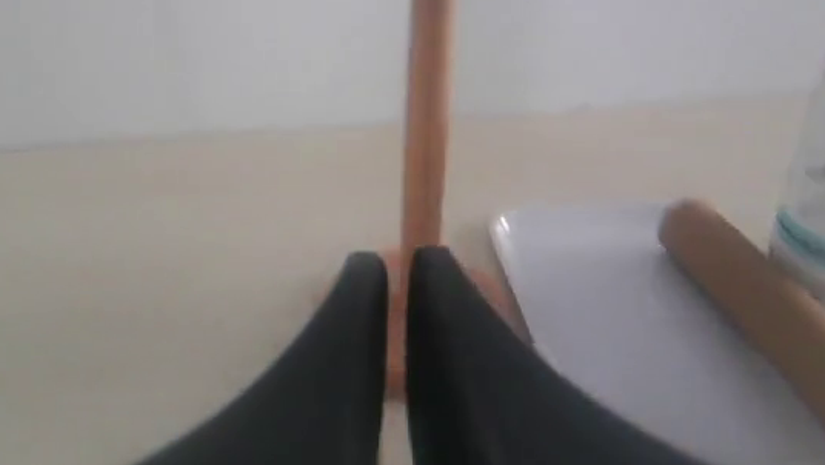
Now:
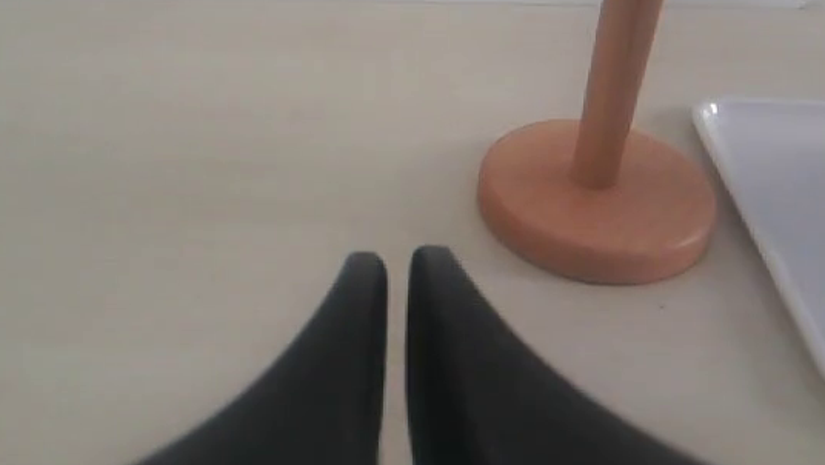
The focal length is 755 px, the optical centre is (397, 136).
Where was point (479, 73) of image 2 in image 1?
[320, 207]
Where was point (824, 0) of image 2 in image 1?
[587, 107]
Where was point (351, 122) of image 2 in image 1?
[214, 272]
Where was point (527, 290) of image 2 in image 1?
hidden
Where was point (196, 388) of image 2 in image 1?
out of view
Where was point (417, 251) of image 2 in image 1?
on the gripper
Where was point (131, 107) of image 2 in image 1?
[12, 283]
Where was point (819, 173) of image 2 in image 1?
[580, 271]
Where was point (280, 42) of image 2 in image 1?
[143, 195]
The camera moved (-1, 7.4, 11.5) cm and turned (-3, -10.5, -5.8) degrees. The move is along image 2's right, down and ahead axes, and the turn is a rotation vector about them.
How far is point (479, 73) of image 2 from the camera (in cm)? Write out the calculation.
Same point in image 1: (320, 207)
Lens distortion: small
Without the rotation = (320, 207) rotated by (3, 10.5, 5.8) degrees = (454, 166)
Disparity in y = 166 - 73 = 93 px
Pixels from centre = 166 - 136 = 30 px
Depth = (focal length · move down - pixels from centre · move ahead) / disparity = (755 · 7.4 - 30 · 11.5) / 93 = (5587 - 345) / 93 = 5242 / 93 = 56.4 cm
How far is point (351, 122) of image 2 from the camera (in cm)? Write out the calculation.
Same point in image 1: (214, 272)
Lens distortion: small
Without the rotation = (214, 272) rotated by (3, 10.5, 5.8) degrees = (346, 217)
Disparity in y = 217 - 122 = 95 px
Pixels from centre = 217 - 136 = 81 px
Depth = (focal length · move down - pixels from centre · move ahead) / disparity = (755 · 7.4 - 81 · 11.5) / 95 = (5587 - 931.5) / 95 = 4655.5 / 95 = 49.0 cm
